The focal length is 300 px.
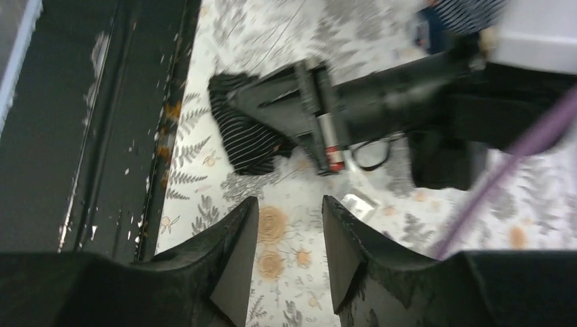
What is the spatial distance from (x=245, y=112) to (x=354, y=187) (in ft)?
0.555

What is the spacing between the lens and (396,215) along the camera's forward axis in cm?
38.4

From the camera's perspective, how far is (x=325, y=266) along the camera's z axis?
0.335 meters

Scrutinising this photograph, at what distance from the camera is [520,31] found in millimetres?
161

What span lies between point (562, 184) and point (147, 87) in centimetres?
69.4

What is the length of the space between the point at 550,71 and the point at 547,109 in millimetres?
22

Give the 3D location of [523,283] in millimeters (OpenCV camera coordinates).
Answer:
(25, 13, 32)

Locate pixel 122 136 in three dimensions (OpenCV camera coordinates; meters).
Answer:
(-0.163, -0.029, 0.281)

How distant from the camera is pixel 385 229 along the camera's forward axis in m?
0.374

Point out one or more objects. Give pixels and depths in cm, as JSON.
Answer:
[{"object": "underwear", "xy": [248, 146], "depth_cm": 28.9}]

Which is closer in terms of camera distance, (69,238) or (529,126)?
(529,126)

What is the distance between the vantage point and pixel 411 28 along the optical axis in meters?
0.454

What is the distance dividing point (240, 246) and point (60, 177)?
0.244 meters

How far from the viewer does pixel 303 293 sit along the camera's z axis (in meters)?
0.320

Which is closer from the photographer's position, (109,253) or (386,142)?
(109,253)

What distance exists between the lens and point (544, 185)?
0.513 meters

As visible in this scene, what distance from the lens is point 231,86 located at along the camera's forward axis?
0.289 m

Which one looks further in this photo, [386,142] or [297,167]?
[386,142]
